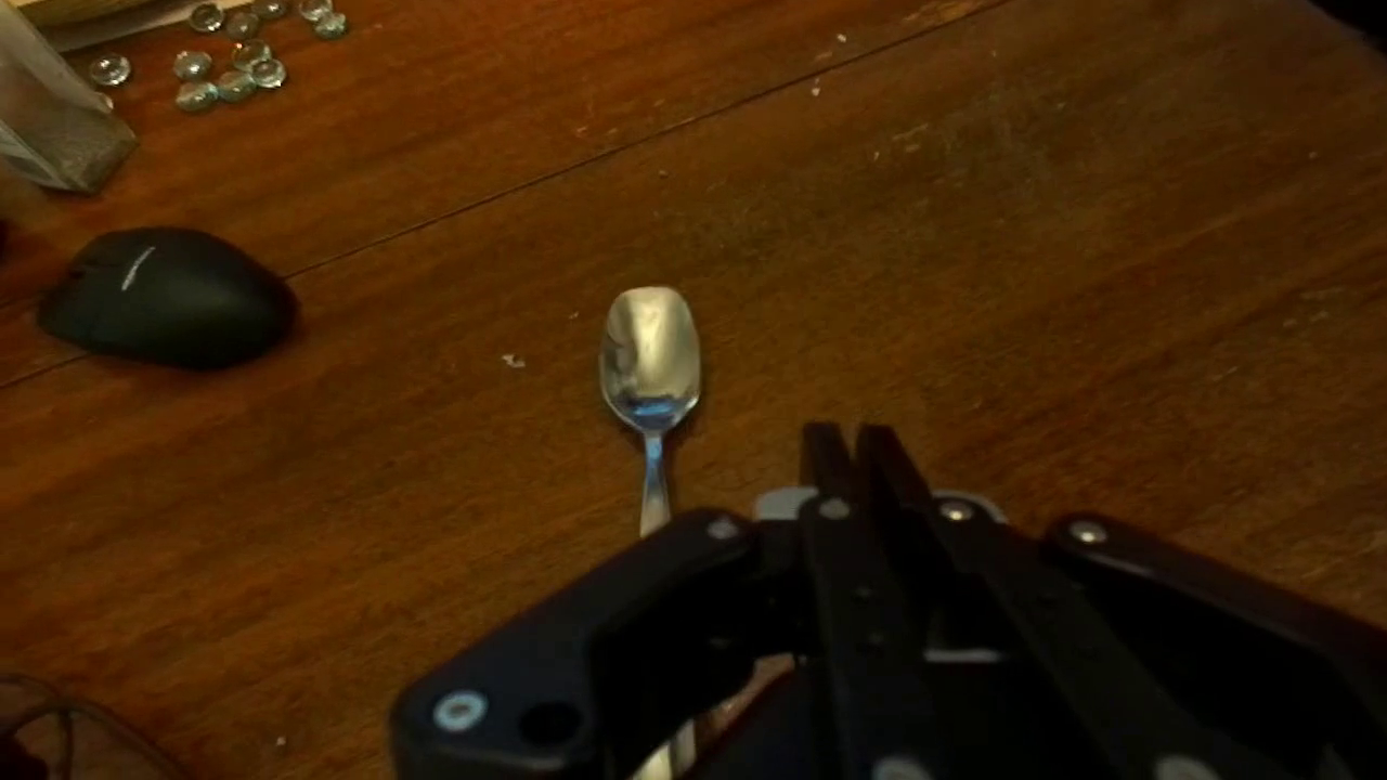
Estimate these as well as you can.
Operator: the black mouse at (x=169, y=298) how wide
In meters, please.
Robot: Around 0.059 meters across.
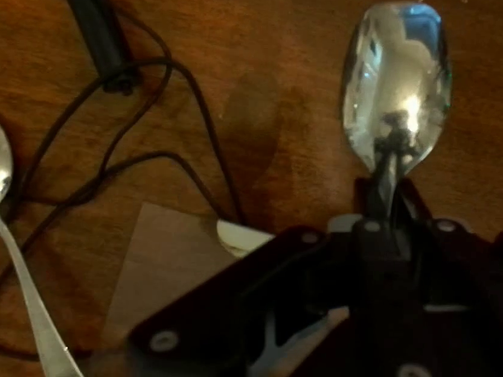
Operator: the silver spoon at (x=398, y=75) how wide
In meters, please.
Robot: Around 0.037 meters across.
